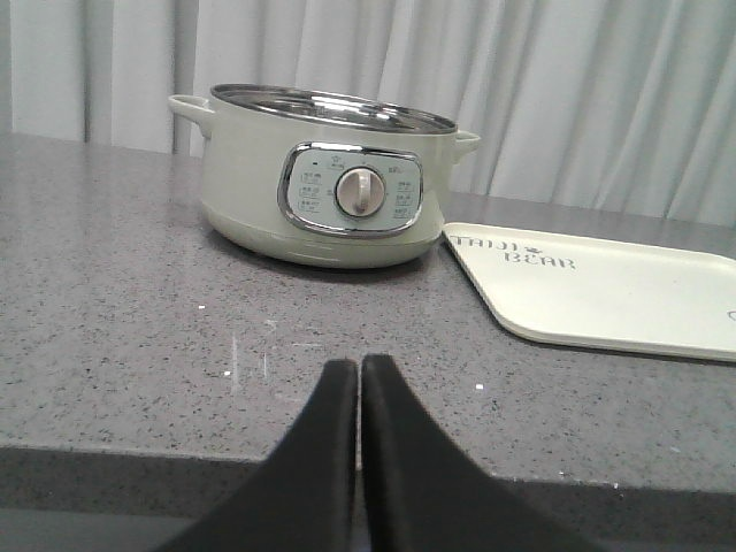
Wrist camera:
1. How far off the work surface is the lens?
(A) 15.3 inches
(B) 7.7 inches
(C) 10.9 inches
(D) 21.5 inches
(B)
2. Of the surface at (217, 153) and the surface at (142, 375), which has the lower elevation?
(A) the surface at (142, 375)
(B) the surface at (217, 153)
(A)
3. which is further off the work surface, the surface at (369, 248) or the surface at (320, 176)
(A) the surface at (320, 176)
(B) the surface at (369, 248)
(A)
